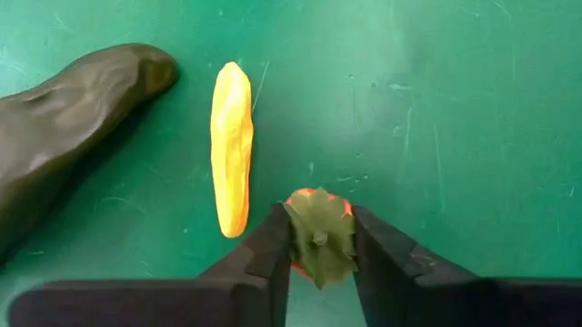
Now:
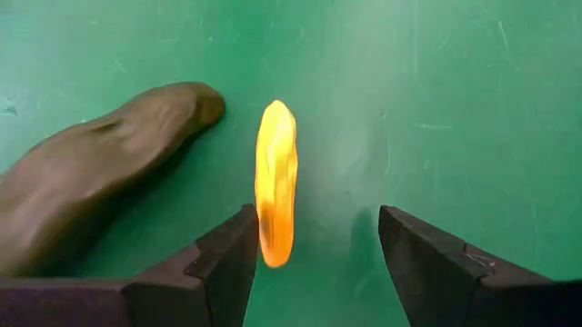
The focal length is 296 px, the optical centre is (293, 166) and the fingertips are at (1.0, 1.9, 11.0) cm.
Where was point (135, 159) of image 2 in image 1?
[75, 133]
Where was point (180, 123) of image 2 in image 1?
[121, 93]
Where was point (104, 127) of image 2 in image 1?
[38, 98]
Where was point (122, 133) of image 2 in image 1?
[58, 104]
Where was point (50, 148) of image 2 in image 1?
out of view
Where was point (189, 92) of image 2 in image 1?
[131, 56]
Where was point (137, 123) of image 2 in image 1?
[75, 92]
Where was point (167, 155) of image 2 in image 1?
[112, 128]
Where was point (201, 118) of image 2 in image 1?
[147, 86]
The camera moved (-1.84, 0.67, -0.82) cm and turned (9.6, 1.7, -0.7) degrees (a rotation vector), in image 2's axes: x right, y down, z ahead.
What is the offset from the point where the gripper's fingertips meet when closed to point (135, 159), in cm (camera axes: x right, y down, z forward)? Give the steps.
Match in image 1: (75, 133)
Lens distortion: small
With the camera's turn undone = (75, 133) rotated by (-9.6, -1.7, 0.7) degrees = (63, 180)
Shift in x = 63 - 135 = -72 px
Pixels from centre = 63 - 293 = -230 px
Depth = (focal length * move right - pixels from centre * move ahead) / shift = (296 * (-1.84) - (-230) * (-0.82)) / (-72) = (-544.64 - 188.6) / (-72) = -733.24 / (-72) = 10.2 cm
Right of the camera = (x - centre x) * depth / focal length = (135 - 293) * 10.2 / 296 = -5.4 cm
Down from the camera = (y - centre y) * depth / focal length = (159 - 166) * 10.2 / 296 = -0.2 cm
From the fingertips = (right, down, depth) - fingertips = (-5.4, -0.2, 10.2) - (1.0, 1.9, 11.0) = (-6.4, -2.1, -0.8) cm
Is that point where the fingertips would close? no
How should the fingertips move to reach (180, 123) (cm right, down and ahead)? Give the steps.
Match in image 1: (121, 93)
Lens distortion: small
With the camera's turn undone = (121, 93) rotated by (-9.6, -1.7, 0.7) degrees = (115, 141)
Shift in x = 115 - 180 = -65 px
Pixels from centre = 115 - 293 = -178 px
Depth = (focal length * move right - pixels from centre * move ahead) / shift = (296 * (-1.84) - (-178) * (-0.82)) / (-65) = (-544.64 - 145.96) / (-65) = -690.6 / (-65) = 10.6 cm
Right of the camera = (x - centre x) * depth / focal length = (180 - 293) * 10.6 / 296 = -4.0 cm
Down from the camera = (y - centre y) * depth / focal length = (123 - 166) * 10.6 / 296 = -1.5 cm
From the fingertips = (right, down, depth) - fingertips = (-4.0, -1.5, 10.6) - (1.0, 1.9, 11.0) = (-5.0, -3.4, -0.4) cm
Is that point where the fingertips would close? no
